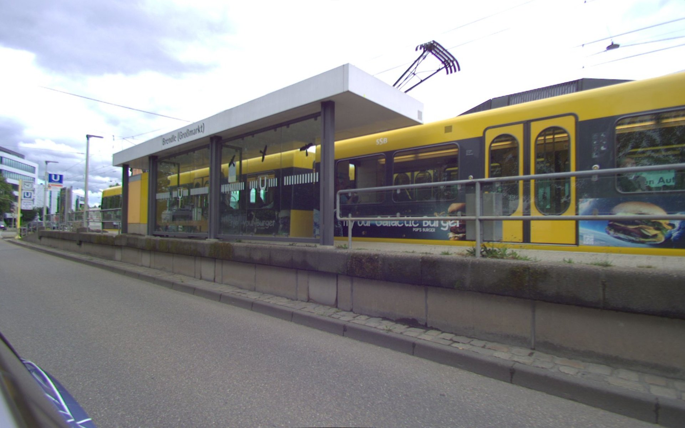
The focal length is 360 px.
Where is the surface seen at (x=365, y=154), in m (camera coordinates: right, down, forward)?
(0.64, -1.31, 8.16)

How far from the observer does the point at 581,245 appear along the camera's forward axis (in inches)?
213

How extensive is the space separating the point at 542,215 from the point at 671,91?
3.11 meters

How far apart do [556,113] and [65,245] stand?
1996 centimetres

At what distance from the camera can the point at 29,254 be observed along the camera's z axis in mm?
17630

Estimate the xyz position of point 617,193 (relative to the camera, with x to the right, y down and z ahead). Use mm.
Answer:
(4067, -276, 5162)

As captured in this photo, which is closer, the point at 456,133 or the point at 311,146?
the point at 456,133

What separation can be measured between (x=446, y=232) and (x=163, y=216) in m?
8.51

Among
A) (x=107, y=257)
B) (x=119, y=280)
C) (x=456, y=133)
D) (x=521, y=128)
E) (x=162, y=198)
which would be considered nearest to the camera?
(x=521, y=128)

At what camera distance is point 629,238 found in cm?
508

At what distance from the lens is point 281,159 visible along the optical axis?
10331 mm

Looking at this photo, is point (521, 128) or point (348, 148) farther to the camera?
point (348, 148)

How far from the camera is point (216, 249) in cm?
748

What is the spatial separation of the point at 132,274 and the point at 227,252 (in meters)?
4.05

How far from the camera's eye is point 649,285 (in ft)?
9.52

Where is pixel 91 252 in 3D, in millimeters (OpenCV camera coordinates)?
(-9610, 1503, 13908)

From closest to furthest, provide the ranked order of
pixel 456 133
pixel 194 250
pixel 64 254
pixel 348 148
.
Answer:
pixel 456 133 < pixel 194 250 < pixel 348 148 < pixel 64 254

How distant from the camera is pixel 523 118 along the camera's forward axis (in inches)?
240

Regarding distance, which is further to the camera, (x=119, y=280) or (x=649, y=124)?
(x=119, y=280)

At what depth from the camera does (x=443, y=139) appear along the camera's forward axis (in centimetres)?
701

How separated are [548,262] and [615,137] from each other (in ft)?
10.0

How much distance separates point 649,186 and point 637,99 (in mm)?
1214

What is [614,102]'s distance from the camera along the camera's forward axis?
17.3ft
